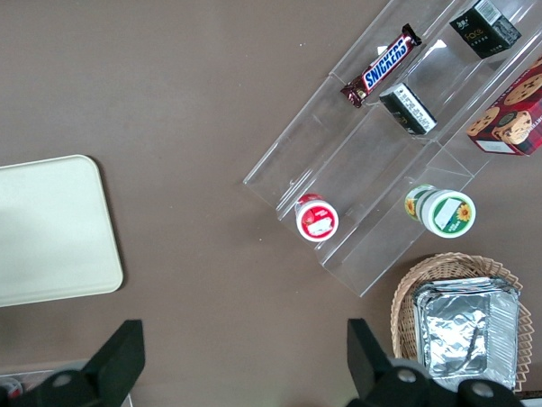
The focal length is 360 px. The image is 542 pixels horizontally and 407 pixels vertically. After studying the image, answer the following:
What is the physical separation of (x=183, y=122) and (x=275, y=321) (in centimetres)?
39.4

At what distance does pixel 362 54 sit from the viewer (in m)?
0.570

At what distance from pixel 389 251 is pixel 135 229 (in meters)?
0.442

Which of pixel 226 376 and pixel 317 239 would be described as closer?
pixel 317 239

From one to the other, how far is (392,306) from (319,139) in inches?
12.50

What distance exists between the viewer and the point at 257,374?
0.688 meters

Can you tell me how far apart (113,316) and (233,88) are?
0.471m

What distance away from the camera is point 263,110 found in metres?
0.595

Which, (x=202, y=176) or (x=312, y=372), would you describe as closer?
(x=202, y=176)

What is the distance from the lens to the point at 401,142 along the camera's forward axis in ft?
1.967

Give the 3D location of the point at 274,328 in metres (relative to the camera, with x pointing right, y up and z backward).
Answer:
(0.006, -0.233, -0.670)

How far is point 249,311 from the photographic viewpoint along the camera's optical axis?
26.11 inches

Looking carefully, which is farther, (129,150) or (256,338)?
(256,338)

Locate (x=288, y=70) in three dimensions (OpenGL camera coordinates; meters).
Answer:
(0.029, 0.217, -0.581)

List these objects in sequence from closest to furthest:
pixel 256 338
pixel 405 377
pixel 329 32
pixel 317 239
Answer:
pixel 405 377 < pixel 317 239 < pixel 329 32 < pixel 256 338

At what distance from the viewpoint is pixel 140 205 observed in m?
0.630

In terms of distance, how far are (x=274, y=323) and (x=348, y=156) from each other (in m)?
0.335

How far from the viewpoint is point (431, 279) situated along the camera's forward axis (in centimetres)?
62.8

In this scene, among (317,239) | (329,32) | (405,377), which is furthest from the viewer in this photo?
(329,32)

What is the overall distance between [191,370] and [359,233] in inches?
16.22

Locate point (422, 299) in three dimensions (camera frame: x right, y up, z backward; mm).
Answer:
(251, -159, -597)

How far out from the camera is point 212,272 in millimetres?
651

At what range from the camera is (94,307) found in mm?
670
